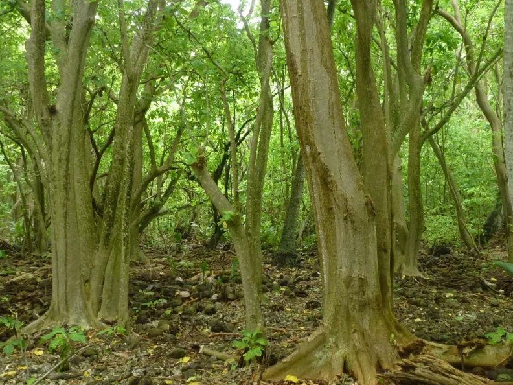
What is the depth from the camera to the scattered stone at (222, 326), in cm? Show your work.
Edges: (210, 327), (234, 327)
True size across the line of sight ≈ 24.9 cm
Size in pixels = 234 − 210 = 24 px
Focal length ≈ 550 px
Distance from the camera = focal length × true size / size in pixels = 550 × 24.9 / 24 = 570.6 cm
